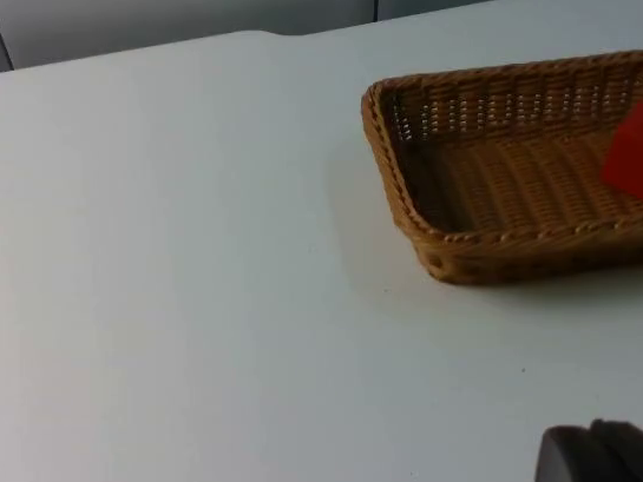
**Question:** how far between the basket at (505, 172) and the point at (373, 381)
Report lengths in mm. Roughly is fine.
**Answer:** Approximately 229 mm.

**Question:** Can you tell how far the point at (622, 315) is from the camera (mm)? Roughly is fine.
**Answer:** Approximately 488 mm.

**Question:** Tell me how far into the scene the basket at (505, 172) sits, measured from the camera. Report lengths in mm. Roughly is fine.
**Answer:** Approximately 593 mm.

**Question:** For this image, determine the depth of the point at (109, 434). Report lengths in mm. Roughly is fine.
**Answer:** Approximately 440 mm.

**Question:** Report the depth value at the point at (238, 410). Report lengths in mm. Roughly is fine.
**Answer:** Approximately 447 mm.

